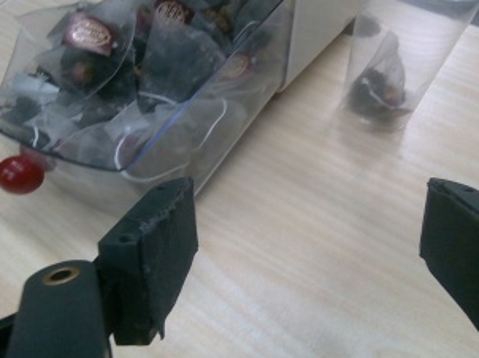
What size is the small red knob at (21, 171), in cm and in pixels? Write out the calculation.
Actual size ≈ 1.6 cm
Opposite edges: (4, 189), (32, 161)
Size in pixels = √((32 − 4)² + (189 − 161)²) = 40 px
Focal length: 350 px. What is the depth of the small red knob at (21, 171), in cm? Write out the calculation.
Depth = focal length × actual size ÷ size in pixels = 350 × 1.6 ÷ 40 = 14.0 cm
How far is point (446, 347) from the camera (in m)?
0.15
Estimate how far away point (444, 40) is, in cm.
17.3
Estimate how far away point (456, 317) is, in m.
0.16
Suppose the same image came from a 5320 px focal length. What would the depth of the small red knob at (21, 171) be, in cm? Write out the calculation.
Depth = focal length × actual size ÷ size in pixels = 5320 × 1.6 ÷ 40 = 212.8 cm
